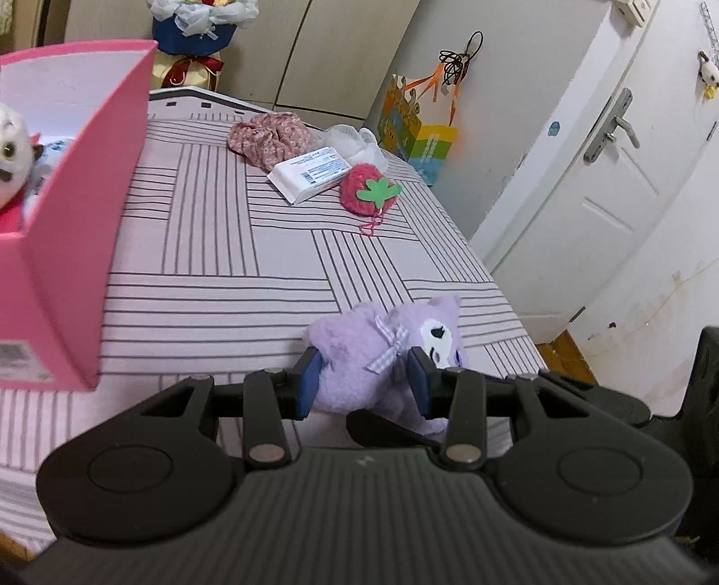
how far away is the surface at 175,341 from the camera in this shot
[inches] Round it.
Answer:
Roughly 7 in.
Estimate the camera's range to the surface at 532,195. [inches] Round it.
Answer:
Roughly 27 in.
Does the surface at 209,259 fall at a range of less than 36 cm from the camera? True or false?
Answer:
True.
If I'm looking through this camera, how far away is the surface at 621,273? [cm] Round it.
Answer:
Roughly 117 cm.
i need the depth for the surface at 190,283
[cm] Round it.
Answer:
Roughly 21 cm.
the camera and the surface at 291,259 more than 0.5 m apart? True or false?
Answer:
False.
